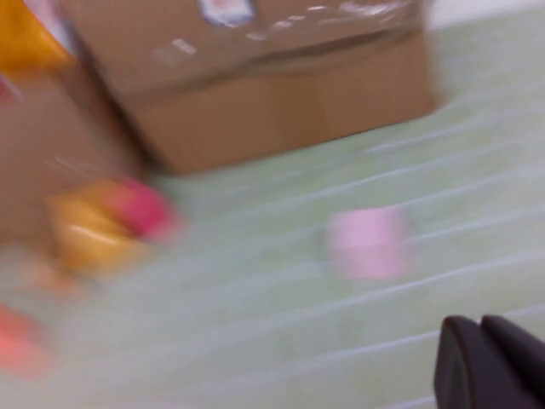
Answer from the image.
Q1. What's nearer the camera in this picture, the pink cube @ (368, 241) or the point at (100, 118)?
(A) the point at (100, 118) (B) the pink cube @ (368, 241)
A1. B

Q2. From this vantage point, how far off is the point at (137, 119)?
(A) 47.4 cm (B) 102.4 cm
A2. A

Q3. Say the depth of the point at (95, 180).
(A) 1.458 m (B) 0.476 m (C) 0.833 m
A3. B

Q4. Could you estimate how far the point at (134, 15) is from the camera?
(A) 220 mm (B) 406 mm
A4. B

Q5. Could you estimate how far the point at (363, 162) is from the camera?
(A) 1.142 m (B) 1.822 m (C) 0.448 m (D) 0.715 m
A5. C

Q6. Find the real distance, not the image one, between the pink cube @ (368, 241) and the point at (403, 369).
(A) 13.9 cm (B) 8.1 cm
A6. B

